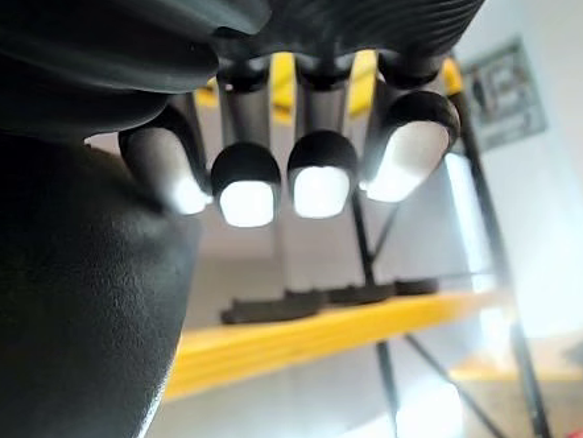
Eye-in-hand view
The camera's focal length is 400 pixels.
| closer: the point at column 135, row 230 or the point at column 67, row 83 | The point at column 67, row 83. |
| estimated depth of the point at column 293, row 27 | 83mm. |
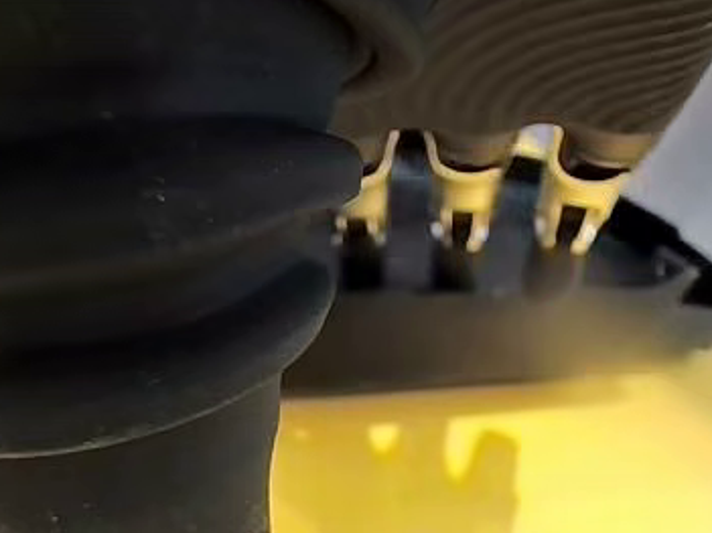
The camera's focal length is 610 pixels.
| closer: the point at column 546, row 242 or the point at column 670, row 29 | The point at column 670, row 29. |
| estimated depth of the point at column 390, row 78 | 78mm. |
